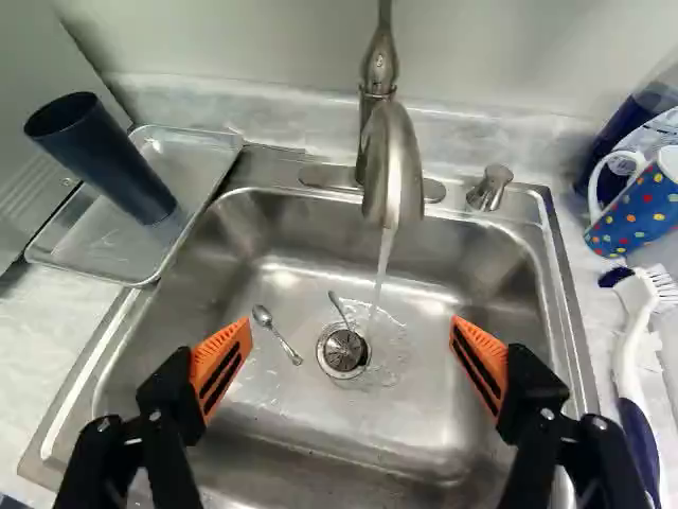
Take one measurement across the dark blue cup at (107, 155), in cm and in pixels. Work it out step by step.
Physical size: about 8.0 cm
Edge pixels: (86, 182), (125, 134)
Size in pixels = sqrt((125 - 86)^2 + (182 - 134)^2) = 62 px
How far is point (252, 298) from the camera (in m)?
0.56
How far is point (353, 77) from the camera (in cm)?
40.2
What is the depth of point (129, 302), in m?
0.36
